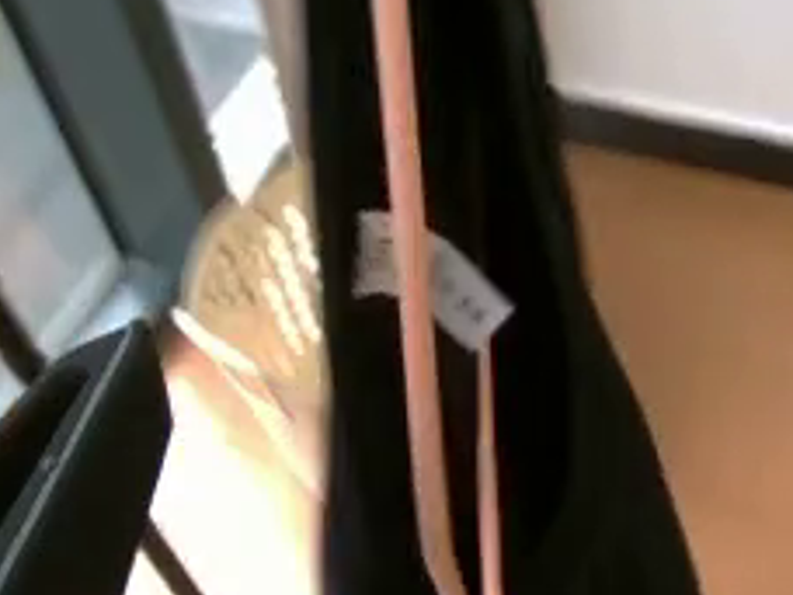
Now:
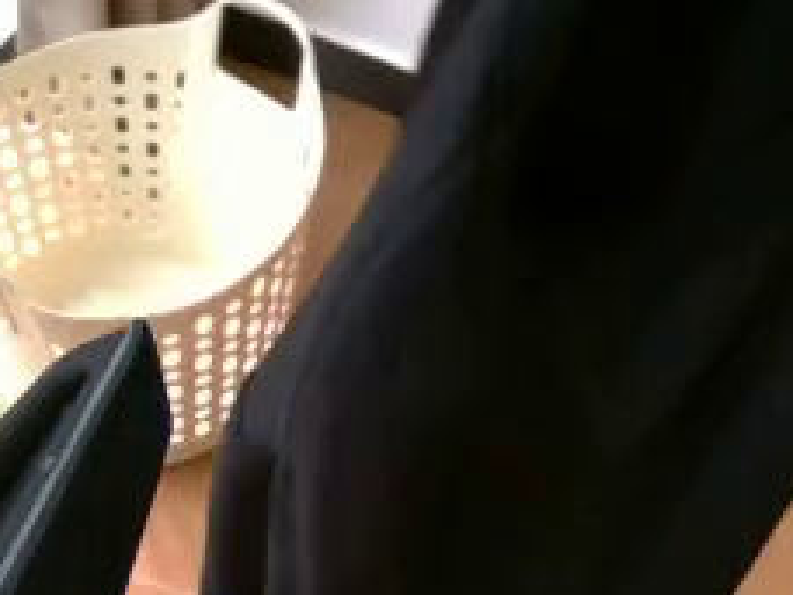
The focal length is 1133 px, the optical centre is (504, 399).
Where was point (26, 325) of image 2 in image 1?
[297, 411]
